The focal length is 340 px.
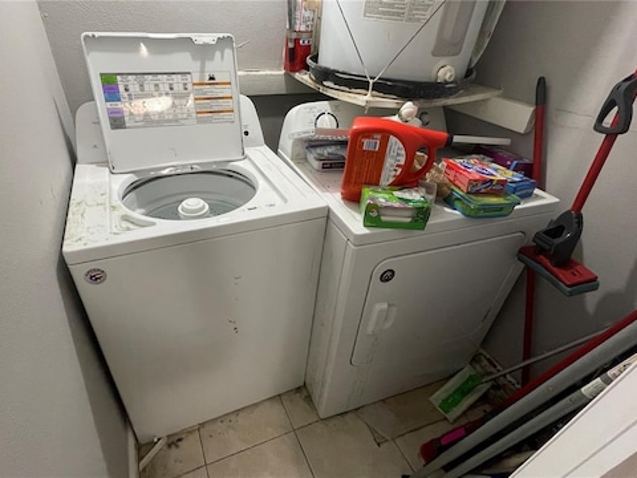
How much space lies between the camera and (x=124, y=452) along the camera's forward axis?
1.13 m

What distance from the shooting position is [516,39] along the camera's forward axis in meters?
1.42

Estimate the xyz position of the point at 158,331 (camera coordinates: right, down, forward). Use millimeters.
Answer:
(-494, 283, 1000)

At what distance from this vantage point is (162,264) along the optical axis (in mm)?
888

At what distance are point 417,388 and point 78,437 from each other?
1.43 metres

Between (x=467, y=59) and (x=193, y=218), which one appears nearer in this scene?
(x=193, y=218)

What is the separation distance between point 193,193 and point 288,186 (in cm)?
47

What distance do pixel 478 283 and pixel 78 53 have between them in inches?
68.9

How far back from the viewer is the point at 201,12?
135 cm

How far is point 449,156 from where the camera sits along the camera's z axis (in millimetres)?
1523

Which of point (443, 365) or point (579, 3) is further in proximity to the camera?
point (443, 365)

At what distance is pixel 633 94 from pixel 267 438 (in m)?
1.62

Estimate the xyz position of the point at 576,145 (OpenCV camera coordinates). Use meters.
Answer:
(0.88, -0.32, 1.29)

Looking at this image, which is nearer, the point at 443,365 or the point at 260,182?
the point at 260,182

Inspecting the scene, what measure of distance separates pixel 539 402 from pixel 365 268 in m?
0.52

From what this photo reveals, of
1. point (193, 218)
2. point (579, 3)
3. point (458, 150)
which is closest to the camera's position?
point (193, 218)

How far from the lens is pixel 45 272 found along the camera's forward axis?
68cm

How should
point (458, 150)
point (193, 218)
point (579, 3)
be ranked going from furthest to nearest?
point (458, 150) → point (579, 3) → point (193, 218)

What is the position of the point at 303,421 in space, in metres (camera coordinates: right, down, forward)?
(-0.08, 0.79, 1.49)

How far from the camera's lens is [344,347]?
122 cm

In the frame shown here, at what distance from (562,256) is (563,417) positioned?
458 millimetres

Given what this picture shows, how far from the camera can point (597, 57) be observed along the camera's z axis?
120 centimetres

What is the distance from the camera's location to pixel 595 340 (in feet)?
3.07
